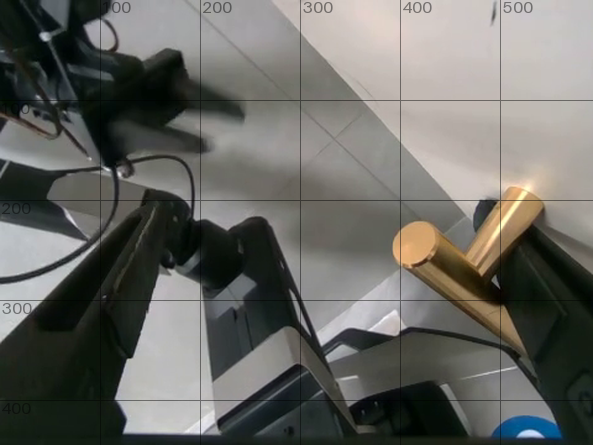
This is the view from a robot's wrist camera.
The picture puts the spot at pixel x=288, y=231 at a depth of 793 mm.
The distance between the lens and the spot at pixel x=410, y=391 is 550 mm.
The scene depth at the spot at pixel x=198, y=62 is 554 mm.
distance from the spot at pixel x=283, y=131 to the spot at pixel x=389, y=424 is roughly 459 mm
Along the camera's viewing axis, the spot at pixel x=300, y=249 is 829 mm out.
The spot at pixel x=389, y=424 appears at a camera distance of 548 mm.
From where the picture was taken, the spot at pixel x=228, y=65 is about 563 mm away.
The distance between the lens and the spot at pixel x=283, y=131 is 649 mm.
